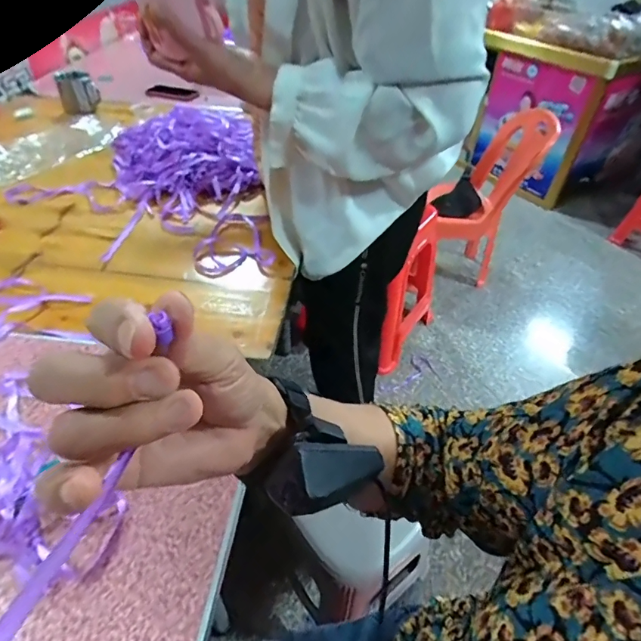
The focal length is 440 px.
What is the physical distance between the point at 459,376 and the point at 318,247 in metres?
1.003

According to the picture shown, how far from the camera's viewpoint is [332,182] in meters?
0.569

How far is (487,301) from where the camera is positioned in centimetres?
174.2

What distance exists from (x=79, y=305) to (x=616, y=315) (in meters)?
1.826

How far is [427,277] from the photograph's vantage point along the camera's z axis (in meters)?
1.646

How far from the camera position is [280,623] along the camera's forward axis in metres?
0.951

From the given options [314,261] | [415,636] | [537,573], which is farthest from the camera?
[314,261]

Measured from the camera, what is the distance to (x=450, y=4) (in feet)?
1.327

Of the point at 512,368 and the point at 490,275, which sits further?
the point at 490,275

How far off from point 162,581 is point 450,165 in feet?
1.855

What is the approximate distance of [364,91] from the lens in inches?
18.02

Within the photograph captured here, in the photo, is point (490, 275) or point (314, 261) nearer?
point (314, 261)

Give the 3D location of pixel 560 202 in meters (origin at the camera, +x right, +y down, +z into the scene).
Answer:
(1.345, -0.663, 2.473)

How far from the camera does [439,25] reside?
0.405m

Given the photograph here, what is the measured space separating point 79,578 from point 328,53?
1.836 feet

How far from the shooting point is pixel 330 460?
0.240 m

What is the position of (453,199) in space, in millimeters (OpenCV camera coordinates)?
(547, -501, 1821)

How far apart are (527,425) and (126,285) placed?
55.3 cm

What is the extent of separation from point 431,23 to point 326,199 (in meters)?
0.235

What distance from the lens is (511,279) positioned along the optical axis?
189.5 cm

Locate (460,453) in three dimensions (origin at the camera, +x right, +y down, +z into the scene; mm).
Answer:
(103, 98, 323)

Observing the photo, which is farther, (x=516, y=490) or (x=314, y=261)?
(x=314, y=261)

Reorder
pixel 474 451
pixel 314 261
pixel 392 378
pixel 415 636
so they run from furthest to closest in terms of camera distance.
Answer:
pixel 392 378 > pixel 314 261 > pixel 415 636 > pixel 474 451
